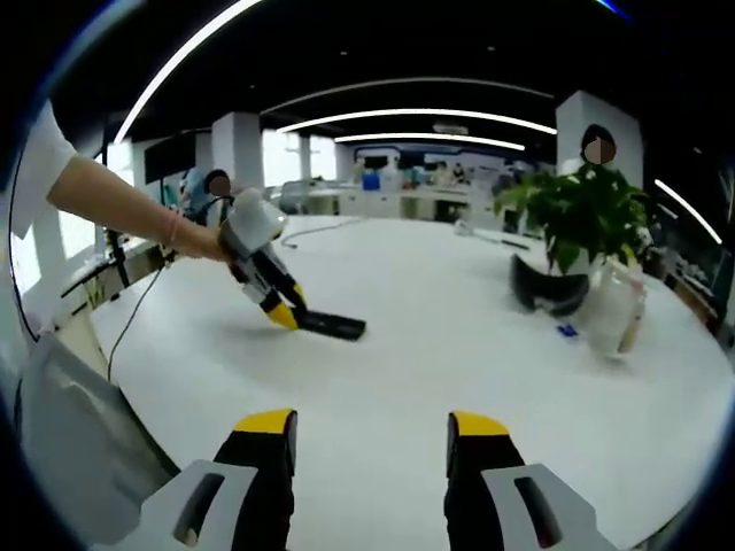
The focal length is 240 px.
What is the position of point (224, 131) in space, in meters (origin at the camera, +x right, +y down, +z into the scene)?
(-2.356, -2.719, 2.786)

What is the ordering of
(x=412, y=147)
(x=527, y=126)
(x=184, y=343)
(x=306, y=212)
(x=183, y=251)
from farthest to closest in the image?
(x=412, y=147), (x=527, y=126), (x=306, y=212), (x=184, y=343), (x=183, y=251)

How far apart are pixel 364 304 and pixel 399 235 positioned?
0.492 meters

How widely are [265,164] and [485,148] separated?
4.653m

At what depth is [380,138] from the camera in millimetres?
4824

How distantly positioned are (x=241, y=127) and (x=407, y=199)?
3015 mm

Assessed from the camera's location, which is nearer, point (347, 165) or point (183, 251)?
point (183, 251)

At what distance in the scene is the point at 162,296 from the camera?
1.523ft

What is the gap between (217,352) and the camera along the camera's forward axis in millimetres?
301

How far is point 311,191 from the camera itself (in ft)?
10.240

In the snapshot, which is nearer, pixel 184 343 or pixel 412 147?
pixel 184 343

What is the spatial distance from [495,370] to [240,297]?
0.467 meters

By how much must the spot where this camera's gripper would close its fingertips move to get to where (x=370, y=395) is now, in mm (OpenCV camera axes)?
(-9, 52, 123)

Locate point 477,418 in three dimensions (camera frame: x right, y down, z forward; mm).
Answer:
(50, 55, 93)

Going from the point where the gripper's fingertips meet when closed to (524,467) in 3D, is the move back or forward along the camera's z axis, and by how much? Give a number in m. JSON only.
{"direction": "back", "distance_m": 0.075}

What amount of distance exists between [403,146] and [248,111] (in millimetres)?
3439

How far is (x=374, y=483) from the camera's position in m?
0.160

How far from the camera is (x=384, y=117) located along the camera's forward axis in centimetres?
446.4

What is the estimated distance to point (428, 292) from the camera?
46.0 centimetres

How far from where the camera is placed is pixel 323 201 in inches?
122.86

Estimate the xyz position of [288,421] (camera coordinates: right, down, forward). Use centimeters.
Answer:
(-3.4, 5.3, 9.0)

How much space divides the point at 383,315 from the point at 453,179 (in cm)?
499.8

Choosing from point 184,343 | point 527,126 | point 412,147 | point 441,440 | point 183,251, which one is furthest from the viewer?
point 412,147

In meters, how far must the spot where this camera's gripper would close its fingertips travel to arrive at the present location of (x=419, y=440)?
0.113

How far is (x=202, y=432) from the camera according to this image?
0.612ft

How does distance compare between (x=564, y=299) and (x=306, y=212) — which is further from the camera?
(x=306, y=212)

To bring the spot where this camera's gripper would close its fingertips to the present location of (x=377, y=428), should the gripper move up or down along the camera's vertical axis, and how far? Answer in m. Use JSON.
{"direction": "down", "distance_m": 0.073}
